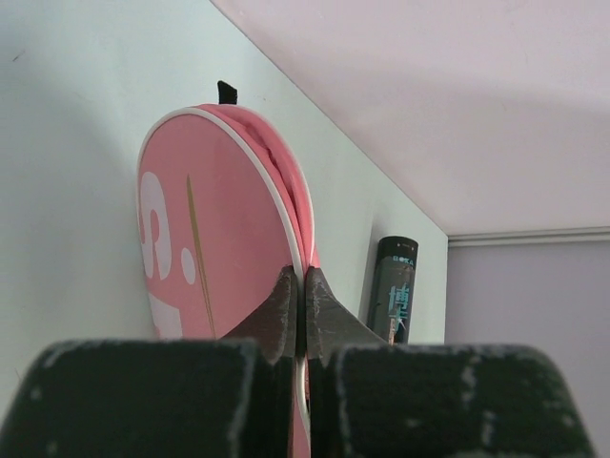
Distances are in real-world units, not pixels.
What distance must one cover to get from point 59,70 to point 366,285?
1.621ft

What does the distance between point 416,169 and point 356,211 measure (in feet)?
0.563

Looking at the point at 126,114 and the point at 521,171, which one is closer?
the point at 126,114

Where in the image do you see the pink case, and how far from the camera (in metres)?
(220,239), 0.175 metres

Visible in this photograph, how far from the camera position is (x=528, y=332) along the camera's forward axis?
0.877m

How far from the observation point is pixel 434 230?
0.920 m

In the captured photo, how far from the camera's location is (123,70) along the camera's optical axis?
0.308 m

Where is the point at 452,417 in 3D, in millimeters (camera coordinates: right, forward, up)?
(12, 31, -15)

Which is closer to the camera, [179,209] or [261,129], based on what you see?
[261,129]

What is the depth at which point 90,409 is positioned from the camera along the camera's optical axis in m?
0.031

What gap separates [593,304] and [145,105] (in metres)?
0.965

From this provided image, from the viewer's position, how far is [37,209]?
245 mm

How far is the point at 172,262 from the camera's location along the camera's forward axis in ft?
0.731

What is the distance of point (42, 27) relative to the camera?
265 millimetres

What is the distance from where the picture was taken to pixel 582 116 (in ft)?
1.648

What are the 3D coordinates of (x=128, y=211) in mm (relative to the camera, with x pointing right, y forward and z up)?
(-143, 293, 16)

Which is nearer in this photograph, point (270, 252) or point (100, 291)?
point (270, 252)

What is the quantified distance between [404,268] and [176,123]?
497 mm
